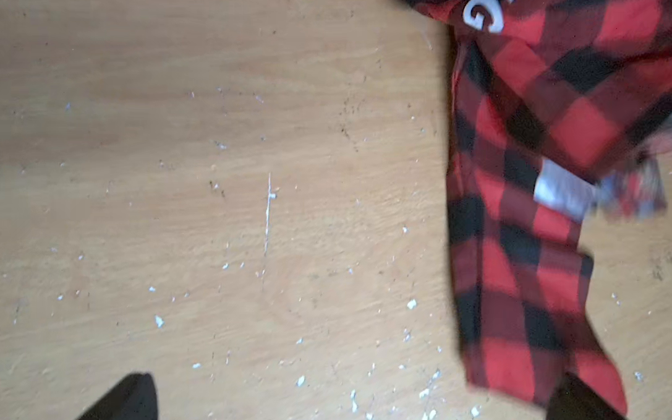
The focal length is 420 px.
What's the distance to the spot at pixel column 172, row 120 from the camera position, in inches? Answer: About 12.6 inches.
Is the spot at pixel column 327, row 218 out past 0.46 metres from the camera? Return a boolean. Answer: False
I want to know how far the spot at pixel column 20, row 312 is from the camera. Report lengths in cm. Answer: About 27.0 centimetres.
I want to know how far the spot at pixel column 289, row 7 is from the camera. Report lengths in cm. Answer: About 36.9 centimetres.
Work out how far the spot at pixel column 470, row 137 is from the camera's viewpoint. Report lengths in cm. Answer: About 38.3 centimetres.
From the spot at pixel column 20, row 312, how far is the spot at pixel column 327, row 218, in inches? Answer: About 8.4 inches.
